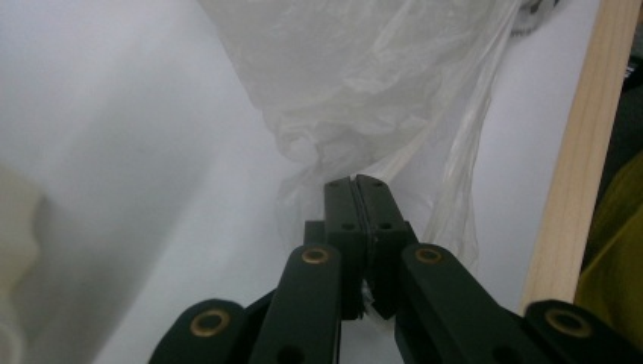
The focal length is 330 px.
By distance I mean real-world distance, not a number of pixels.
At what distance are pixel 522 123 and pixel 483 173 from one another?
0.04 meters

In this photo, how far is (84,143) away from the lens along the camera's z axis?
130 mm

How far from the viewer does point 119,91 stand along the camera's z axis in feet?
0.46

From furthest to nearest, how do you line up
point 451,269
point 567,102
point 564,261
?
1. point 567,102
2. point 564,261
3. point 451,269

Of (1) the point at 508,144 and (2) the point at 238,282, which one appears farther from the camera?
(1) the point at 508,144

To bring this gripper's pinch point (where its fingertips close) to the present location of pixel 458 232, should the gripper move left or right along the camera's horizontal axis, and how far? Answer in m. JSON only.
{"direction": "right", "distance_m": 0.039}

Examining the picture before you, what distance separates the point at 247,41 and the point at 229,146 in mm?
55

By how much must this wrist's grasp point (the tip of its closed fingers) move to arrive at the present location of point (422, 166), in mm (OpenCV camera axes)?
(32, -14, 23)

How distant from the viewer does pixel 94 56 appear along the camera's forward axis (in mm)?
147

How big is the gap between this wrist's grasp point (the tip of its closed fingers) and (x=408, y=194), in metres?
0.03

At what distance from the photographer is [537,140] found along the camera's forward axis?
149 millimetres

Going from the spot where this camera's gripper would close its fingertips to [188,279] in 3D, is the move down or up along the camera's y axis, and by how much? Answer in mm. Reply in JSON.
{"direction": "down", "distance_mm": 26}

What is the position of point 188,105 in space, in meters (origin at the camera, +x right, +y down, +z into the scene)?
(-0.057, -0.033, 0.140)

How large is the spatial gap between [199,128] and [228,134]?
1.2 cm

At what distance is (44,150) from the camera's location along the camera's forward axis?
12.7cm

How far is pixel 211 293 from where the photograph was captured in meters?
0.11

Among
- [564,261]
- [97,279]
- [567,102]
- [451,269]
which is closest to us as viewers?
[451,269]

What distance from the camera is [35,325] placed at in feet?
0.34

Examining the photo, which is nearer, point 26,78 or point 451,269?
point 451,269

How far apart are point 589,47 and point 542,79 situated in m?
0.05

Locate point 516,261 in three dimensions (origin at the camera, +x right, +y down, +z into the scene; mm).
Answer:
(78, 32, 131)

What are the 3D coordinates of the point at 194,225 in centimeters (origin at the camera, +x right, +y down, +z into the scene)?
(-4.7, 1.6, 12.1)

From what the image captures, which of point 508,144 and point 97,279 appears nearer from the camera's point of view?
point 97,279

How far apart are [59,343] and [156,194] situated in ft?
0.18

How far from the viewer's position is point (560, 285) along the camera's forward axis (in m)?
0.13

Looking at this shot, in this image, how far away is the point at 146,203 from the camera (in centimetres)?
12.2
